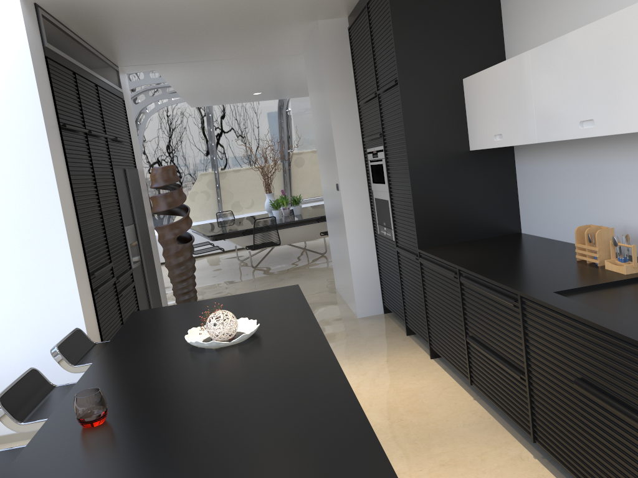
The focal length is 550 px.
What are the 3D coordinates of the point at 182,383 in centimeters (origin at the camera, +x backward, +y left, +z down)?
(-201, 49, 53)

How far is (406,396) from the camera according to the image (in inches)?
142

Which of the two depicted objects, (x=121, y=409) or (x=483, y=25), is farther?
(x=483, y=25)

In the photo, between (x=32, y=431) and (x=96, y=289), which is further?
(x=96, y=289)

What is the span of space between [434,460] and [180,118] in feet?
31.5

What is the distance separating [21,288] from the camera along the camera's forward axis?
12.0 ft

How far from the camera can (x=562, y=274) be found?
9.18 feet

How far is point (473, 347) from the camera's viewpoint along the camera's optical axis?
3318mm

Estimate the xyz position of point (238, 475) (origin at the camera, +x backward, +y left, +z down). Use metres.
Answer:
(-1.34, 0.19, 0.57)

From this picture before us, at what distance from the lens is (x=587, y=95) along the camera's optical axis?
2.62 metres

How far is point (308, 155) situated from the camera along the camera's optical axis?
1239 cm

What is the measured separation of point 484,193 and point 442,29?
1.22m

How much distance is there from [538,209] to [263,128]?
868 centimetres

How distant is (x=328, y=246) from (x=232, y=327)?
26.9 ft

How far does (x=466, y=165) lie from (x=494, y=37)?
93 centimetres

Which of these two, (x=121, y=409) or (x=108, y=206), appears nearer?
(x=121, y=409)

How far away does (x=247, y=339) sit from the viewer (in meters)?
2.44

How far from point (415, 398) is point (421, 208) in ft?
4.43

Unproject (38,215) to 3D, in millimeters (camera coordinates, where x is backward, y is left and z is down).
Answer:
(-3624, 1837, -157)

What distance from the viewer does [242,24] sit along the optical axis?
495 centimetres

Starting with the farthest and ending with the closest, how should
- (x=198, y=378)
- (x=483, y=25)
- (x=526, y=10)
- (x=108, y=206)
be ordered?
(x=108, y=206) > (x=483, y=25) > (x=526, y=10) > (x=198, y=378)

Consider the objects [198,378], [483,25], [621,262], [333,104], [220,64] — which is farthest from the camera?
[220,64]

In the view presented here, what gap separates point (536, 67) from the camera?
9.91ft
